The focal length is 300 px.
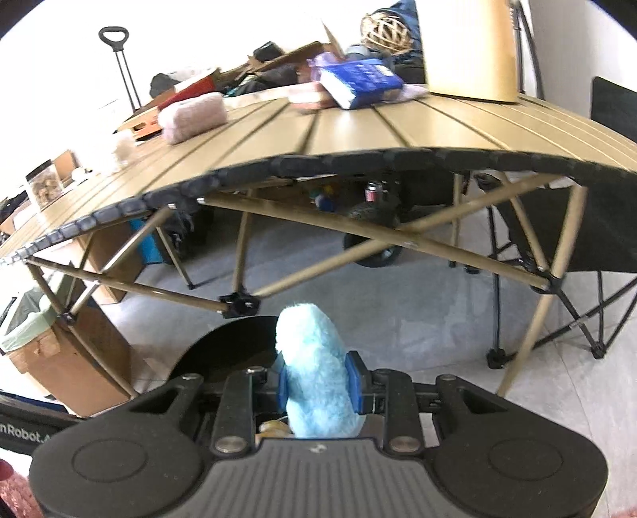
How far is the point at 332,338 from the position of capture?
136mm

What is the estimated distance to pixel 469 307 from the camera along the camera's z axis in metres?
0.68

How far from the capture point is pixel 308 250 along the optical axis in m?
0.98

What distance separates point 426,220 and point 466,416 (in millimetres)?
239

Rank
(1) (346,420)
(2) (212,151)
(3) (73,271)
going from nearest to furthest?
1. (1) (346,420)
2. (2) (212,151)
3. (3) (73,271)

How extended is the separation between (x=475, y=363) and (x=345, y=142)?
0.57 m

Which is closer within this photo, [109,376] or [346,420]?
[346,420]

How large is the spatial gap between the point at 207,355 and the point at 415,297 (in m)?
0.54

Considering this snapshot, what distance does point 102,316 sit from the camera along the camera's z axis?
25.98 inches

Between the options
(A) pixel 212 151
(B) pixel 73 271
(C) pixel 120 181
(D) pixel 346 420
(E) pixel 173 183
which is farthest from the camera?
(B) pixel 73 271

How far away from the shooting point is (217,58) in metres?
0.92

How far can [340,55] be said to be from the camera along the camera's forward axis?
0.68 metres

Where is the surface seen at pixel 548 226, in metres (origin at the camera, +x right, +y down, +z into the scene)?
(0.447, -0.118, 0.444)

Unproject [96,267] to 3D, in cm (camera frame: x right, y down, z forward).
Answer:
(-80.2, -6.8, 83.8)

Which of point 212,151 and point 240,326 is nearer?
point 212,151

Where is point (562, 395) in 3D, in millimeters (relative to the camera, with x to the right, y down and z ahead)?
(519, 232, 442)

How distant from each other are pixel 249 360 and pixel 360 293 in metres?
0.43

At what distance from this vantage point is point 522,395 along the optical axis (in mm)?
477

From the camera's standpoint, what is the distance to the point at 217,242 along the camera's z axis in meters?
1.13

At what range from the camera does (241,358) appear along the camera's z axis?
418mm

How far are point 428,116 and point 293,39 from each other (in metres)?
0.96

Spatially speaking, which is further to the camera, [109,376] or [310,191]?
[310,191]

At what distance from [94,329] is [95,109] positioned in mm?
1222
